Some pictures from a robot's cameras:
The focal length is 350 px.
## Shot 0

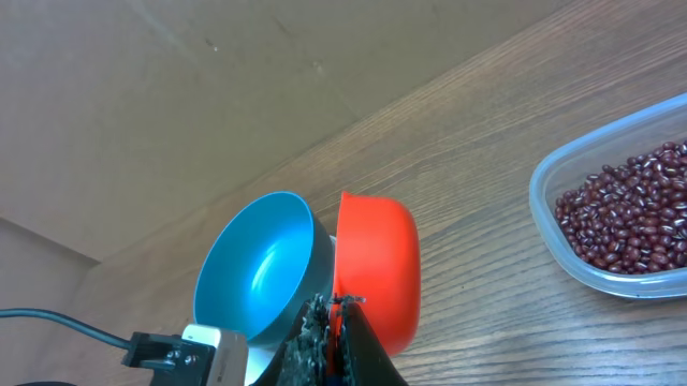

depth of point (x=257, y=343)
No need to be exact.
Roughly 30 centimetres.

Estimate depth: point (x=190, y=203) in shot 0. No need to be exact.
That's 72 centimetres.

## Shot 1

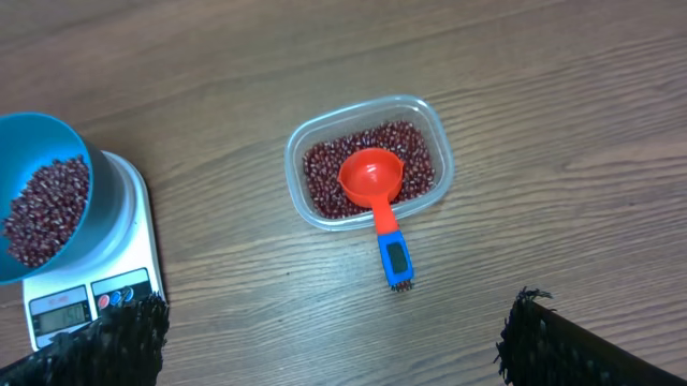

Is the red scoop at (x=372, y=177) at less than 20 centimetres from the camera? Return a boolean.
False

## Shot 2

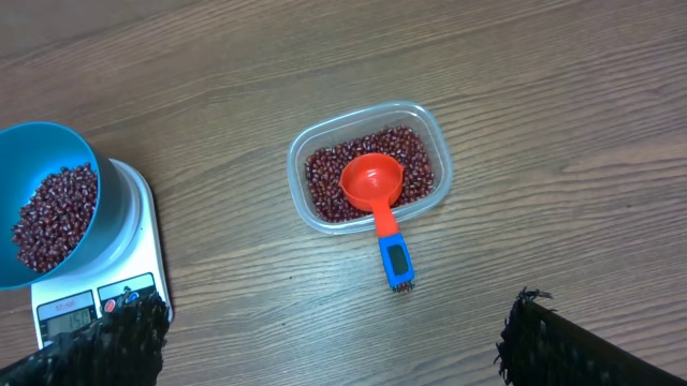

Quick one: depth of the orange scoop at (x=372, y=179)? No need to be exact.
That's 38 centimetres.

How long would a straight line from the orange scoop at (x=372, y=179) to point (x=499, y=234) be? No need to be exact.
~16 centimetres

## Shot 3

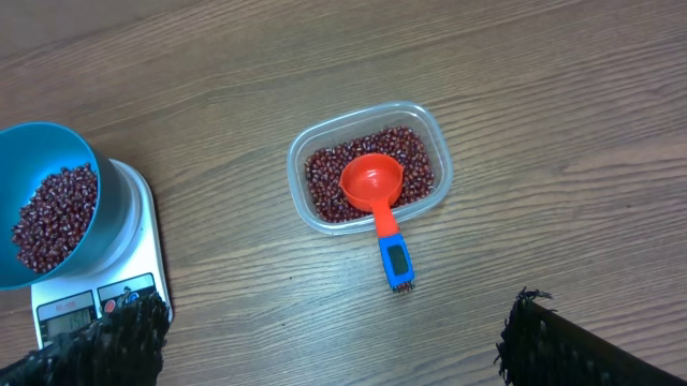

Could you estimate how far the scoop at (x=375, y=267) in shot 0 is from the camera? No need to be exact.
Looks like 10 centimetres.

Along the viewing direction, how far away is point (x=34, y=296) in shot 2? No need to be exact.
40 centimetres or so.

